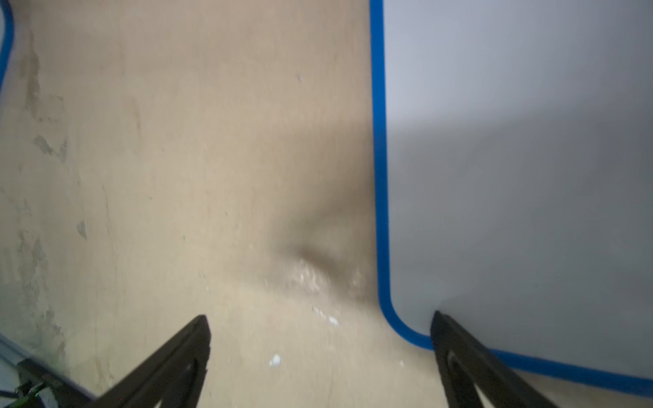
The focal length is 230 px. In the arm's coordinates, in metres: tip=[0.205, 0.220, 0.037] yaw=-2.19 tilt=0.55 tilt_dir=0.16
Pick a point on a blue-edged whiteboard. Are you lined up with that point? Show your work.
Blue-edged whiteboard: at (512, 177)
Going straight down, the gripper lands at: (347, 298)
Offset right in the image ~ 0.067 m
Offset up in the image ~ 0.060 m
Image right, in the arm's axes = (cos(yaw), sin(yaw)) = (cos(-2.19), sin(-2.19)) = (-0.580, -0.814)
Image up, in the arm's axes = (-sin(yaw), cos(yaw)) = (0.814, -0.580)
Move = offset right * image right + offset up * image up = 0.067 * (-0.580, -0.814) + 0.060 * (0.814, -0.580) = (0.010, -0.089) m
New position = tip + move = (0.205, 0.220) + (0.010, -0.089) = (0.215, 0.131) m
Length of the move = sqrt(0.010**2 + (-0.089)**2) = 0.090 m
Lined up (within 0.02 m)? 0.090 >= 0.02, so no
